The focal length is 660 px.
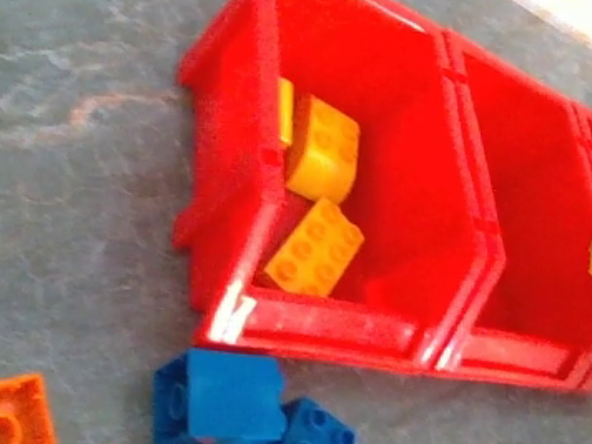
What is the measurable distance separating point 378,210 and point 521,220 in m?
0.124

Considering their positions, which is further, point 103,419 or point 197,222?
point 197,222

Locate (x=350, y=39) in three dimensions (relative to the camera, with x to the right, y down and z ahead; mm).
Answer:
(29, -96, 346)

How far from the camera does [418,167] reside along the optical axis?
0.332 metres

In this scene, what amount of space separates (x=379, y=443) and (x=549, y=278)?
0.515 ft

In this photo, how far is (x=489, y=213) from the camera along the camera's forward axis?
0.303m

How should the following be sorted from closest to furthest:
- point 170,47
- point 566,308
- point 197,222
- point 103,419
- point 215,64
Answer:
point 103,419
point 197,222
point 215,64
point 170,47
point 566,308

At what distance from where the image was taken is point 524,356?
0.342 metres

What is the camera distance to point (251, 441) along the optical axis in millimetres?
246

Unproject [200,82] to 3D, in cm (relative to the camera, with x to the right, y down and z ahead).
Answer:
(-4.7, -6.9, 32.9)

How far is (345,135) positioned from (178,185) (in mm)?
100

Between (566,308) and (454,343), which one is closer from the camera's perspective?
(454,343)

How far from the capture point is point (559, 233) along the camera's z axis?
39.2 cm

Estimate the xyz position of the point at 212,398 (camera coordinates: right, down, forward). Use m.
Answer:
(-0.030, 0.064, 0.236)

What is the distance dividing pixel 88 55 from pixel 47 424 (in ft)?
0.573

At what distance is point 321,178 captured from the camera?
341mm

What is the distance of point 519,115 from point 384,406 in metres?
0.207

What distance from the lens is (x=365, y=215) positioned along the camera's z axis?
1.175 ft

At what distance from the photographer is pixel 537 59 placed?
0.612 m

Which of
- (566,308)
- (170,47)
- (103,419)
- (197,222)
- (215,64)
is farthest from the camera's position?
(566,308)

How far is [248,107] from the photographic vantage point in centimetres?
27.2

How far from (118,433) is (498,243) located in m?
0.181

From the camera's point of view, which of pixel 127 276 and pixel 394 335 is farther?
pixel 394 335
